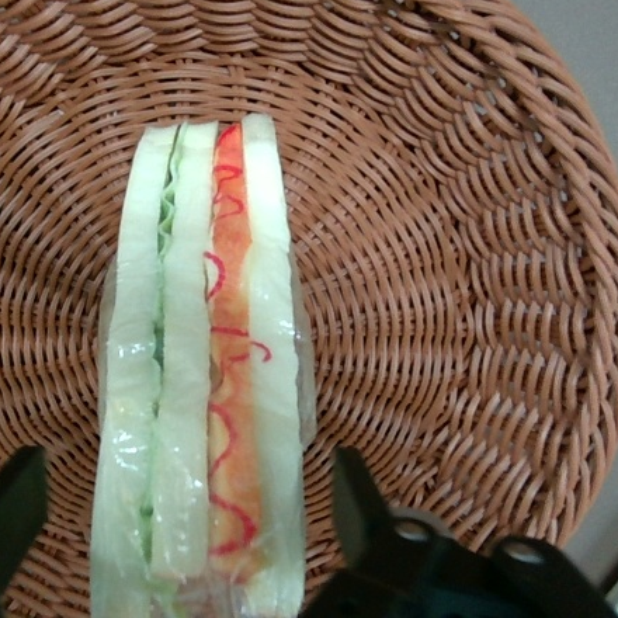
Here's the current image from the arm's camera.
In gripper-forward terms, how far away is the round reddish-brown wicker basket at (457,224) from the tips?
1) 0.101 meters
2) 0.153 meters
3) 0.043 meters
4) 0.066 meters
4) 0.066 meters
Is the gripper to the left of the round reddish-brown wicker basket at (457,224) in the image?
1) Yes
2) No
1) Yes
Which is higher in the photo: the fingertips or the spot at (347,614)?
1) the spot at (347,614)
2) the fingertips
2) the fingertips
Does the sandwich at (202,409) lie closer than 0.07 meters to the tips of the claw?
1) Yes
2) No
1) Yes
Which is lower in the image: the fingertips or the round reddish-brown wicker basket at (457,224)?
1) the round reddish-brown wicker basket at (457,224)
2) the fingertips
2) the fingertips
